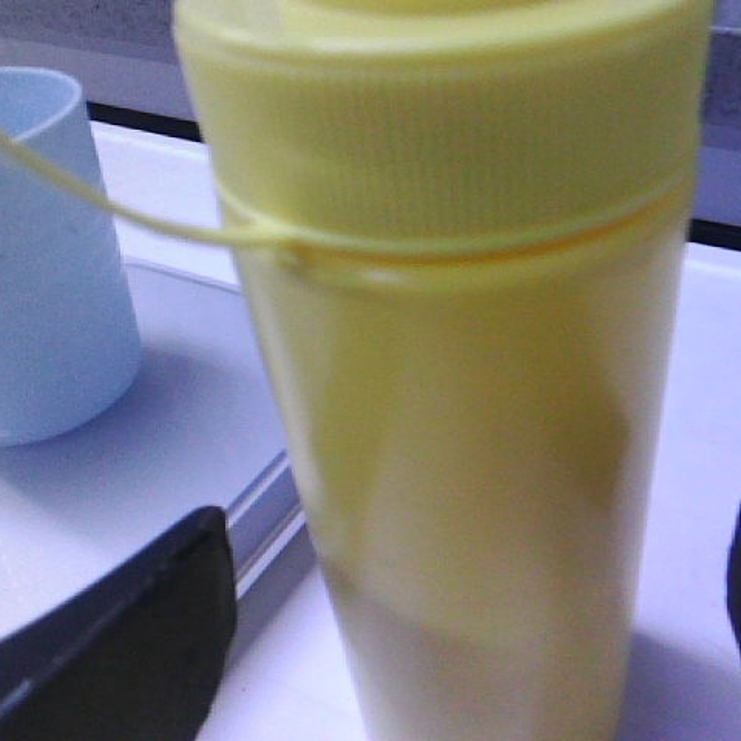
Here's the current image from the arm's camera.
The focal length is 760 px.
Relative to where the gripper currently aims, the light blue cup @ <64, 331> lies 11.2 centimeters to the left and 0.6 centimeters up.
Getting the fingertips onto the yellow seasoning bottle @ <476, 162> requires moving 0.3 centimeters to the left, 6.2 centimeters up and 1.8 centimeters back.
The light blue cup @ <64, 331> has a depth from the camera of 19.9 centimeters.
